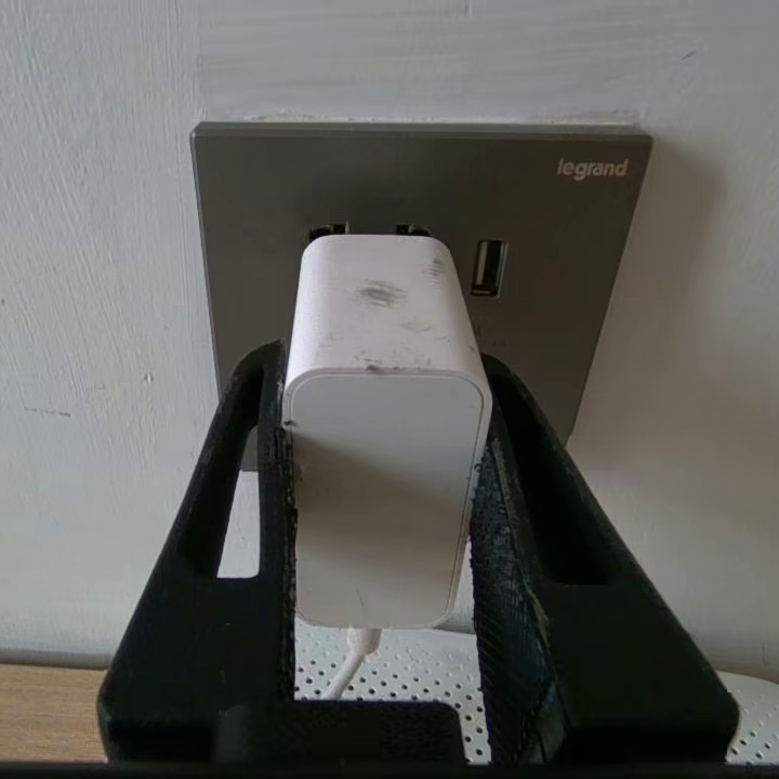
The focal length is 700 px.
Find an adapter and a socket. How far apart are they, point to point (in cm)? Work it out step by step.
Adapter: at (382, 432), depth ≈ 10.3 cm
Socket: at (572, 282), depth ≈ 14.1 cm
Difference in the image plane ≈ 5.1 cm
Depth difference = 14.1 − 10.3 = 3.8 cm
Total distance = √(difference in the image plane² + depth difference²) = √(5.1² + 3.8²) = 6.4 cm
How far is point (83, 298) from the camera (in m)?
0.160
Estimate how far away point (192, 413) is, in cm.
17.9
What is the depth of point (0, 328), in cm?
16.7
